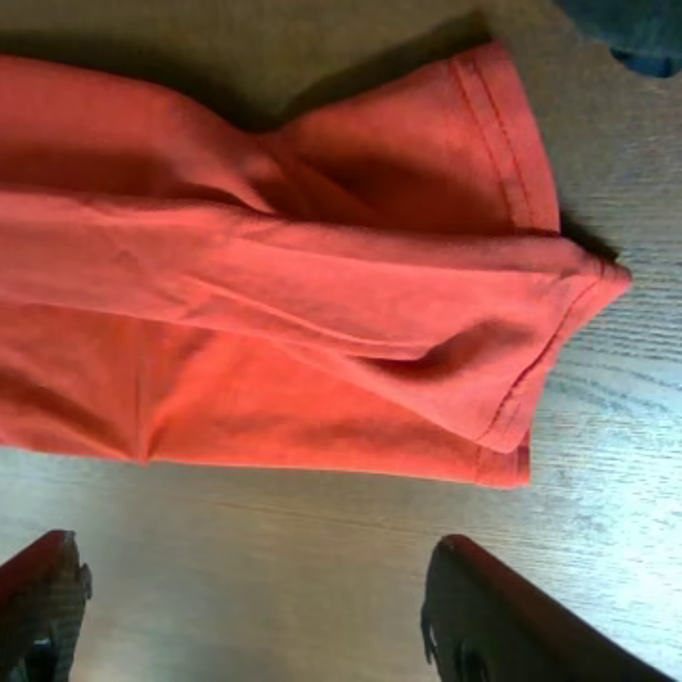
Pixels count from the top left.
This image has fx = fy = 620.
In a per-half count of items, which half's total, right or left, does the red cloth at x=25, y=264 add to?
left

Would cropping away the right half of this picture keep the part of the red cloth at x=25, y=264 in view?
yes

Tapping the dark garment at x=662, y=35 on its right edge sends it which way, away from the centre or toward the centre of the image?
toward the centre

